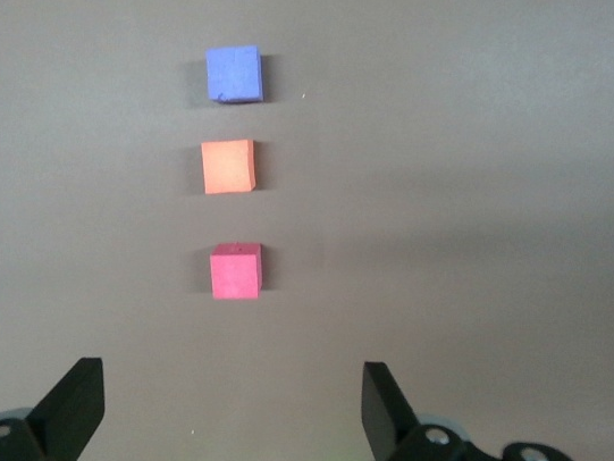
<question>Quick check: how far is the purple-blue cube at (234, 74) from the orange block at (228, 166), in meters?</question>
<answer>0.109 meters</answer>
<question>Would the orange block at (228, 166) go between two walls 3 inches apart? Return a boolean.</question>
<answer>true</answer>
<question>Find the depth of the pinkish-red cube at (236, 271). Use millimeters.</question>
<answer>569 millimeters</answer>
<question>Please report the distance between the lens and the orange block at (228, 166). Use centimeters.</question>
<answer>54.1 centimeters</answer>
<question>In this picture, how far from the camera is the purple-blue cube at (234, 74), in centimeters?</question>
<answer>52.2 centimeters</answer>
